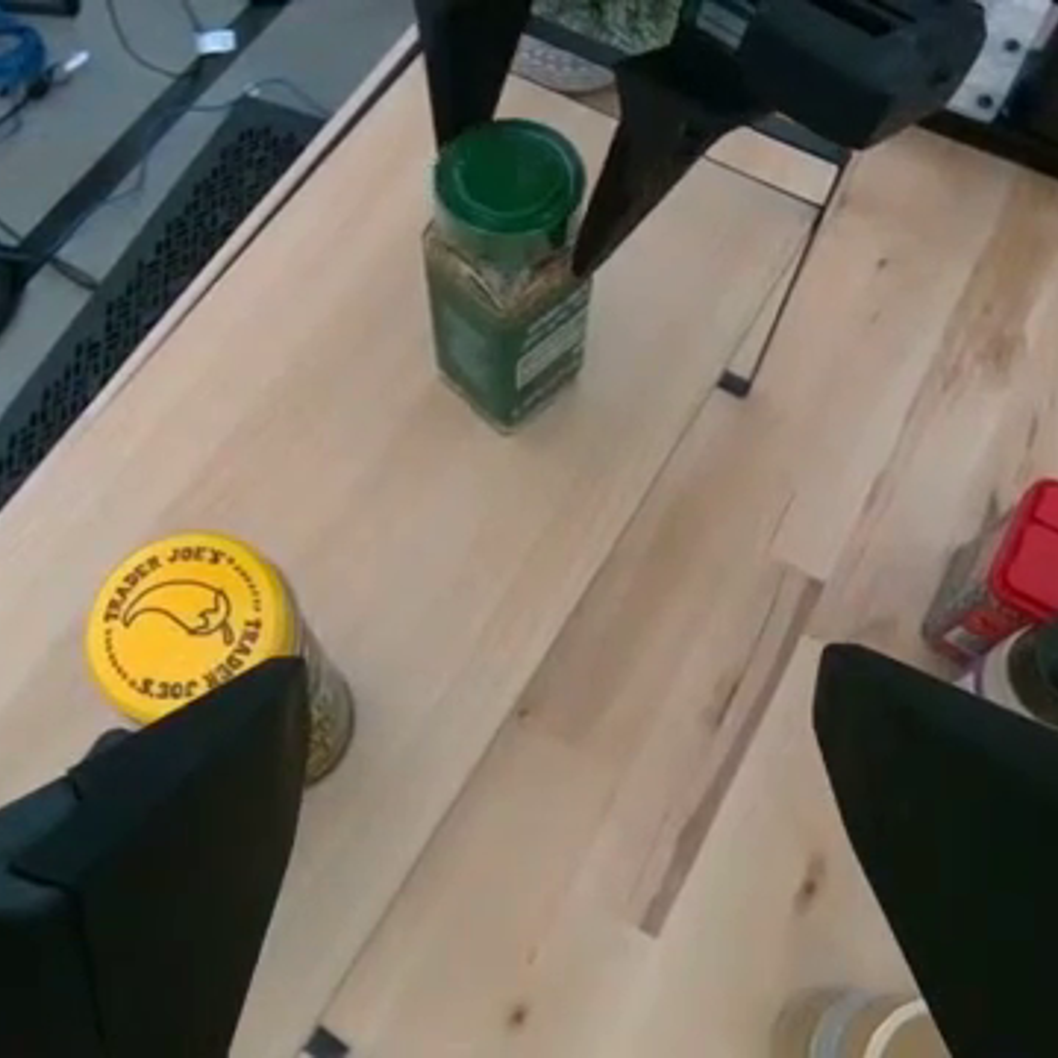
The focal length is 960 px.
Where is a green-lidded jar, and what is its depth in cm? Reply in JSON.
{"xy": [506, 177], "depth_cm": 27.3}
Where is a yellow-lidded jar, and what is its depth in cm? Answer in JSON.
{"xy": [192, 612], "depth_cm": 22.1}
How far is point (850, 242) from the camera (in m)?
0.57
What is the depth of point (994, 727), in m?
0.08
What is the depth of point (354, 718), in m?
0.32
